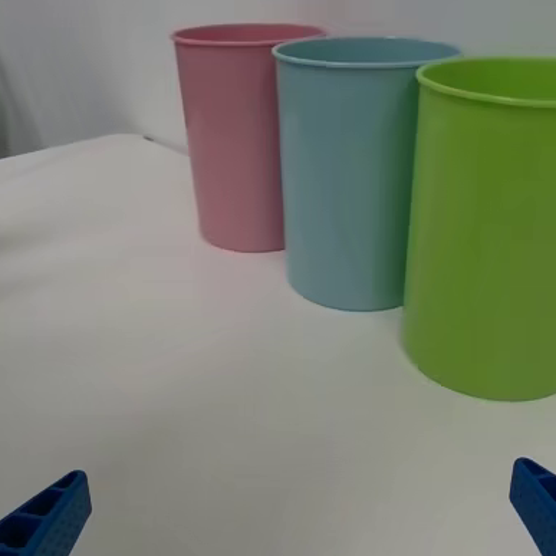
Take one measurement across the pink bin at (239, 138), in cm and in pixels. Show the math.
True size ≈ 26.3 cm
Edges: (249, 25), (249, 252)
Size in the image = 252 - 25 = 227 px
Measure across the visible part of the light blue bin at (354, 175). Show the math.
True size ≈ 26.6 cm
Edges: (366, 38), (366, 311)
Size in the image = 311 - 38 = 273 px
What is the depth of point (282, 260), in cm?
63.5
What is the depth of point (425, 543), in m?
0.33
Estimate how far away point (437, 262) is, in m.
0.41
